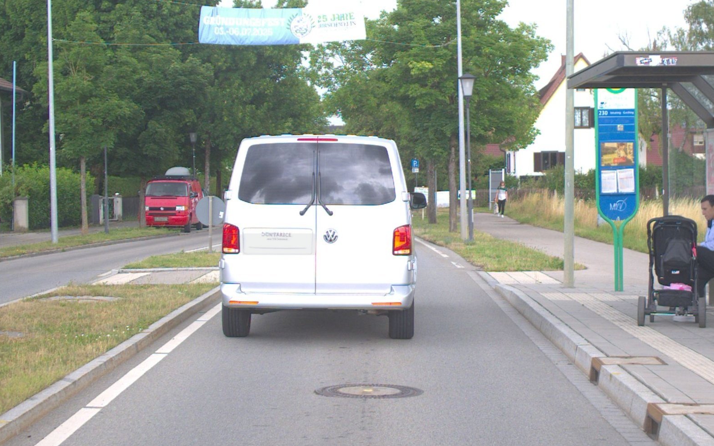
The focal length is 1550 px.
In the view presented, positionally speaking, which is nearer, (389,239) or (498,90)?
(389,239)

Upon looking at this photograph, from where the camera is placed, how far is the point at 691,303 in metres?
14.8

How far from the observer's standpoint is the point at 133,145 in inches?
1967

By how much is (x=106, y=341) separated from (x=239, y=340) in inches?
48.9

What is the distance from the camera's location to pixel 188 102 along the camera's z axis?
50.3 metres

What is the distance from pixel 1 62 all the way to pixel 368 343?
61161 mm

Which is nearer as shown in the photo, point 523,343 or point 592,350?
point 592,350

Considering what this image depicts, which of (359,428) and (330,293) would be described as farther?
(330,293)

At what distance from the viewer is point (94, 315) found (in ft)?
55.9

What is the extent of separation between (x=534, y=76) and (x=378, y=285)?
42.3 meters

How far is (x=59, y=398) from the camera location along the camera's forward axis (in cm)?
1021

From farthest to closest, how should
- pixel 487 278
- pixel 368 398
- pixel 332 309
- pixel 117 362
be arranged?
pixel 487 278
pixel 332 309
pixel 117 362
pixel 368 398

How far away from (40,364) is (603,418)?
4.61 m

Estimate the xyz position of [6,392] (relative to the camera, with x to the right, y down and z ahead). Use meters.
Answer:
(-2.30, 1.11, 10.22)

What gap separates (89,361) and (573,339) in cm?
453

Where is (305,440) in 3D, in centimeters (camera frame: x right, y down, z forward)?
(-31, 129, 926)

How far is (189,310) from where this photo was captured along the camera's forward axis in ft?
55.8

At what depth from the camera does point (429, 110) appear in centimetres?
4667

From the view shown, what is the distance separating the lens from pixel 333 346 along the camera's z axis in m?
14.4

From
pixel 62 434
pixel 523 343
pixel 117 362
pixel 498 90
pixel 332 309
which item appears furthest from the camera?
pixel 498 90

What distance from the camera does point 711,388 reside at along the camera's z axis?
1048 cm

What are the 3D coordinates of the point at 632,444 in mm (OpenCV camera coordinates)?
(1624, 1297, 9145)

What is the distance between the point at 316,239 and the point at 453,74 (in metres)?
31.1
